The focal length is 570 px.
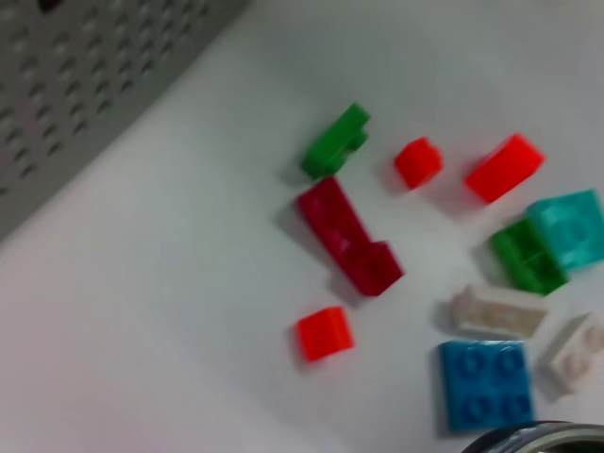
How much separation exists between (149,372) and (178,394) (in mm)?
12

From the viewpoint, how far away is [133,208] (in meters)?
0.214

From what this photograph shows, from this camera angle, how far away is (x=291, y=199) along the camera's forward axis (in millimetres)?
230

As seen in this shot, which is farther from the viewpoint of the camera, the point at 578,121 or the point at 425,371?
the point at 578,121

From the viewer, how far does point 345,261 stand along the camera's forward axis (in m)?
0.221

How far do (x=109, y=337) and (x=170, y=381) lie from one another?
2.6cm

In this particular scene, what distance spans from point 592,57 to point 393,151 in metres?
0.132

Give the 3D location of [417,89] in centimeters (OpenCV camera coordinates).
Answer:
(5.6, -6.5, 26.5)

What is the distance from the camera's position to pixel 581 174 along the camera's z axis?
0.270 meters

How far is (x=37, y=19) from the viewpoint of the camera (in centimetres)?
12.9

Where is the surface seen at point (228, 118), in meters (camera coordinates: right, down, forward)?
(-0.027, -0.046, 0.236)

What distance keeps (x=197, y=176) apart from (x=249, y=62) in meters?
0.059

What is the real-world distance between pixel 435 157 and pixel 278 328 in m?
0.096

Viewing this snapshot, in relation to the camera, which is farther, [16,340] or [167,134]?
[167,134]

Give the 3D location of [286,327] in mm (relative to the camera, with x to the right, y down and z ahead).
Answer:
(-4, 36, 212)

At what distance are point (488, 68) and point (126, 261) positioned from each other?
191mm

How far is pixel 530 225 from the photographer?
0.792ft

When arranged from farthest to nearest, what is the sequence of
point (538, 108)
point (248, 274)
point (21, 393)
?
point (538, 108) > point (248, 274) > point (21, 393)

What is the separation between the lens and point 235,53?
0.811 ft

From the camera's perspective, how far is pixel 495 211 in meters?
0.251

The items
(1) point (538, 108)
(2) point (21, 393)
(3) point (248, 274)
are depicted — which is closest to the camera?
(2) point (21, 393)

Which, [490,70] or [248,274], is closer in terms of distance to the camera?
[248,274]

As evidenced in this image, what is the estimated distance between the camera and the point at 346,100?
0.253m
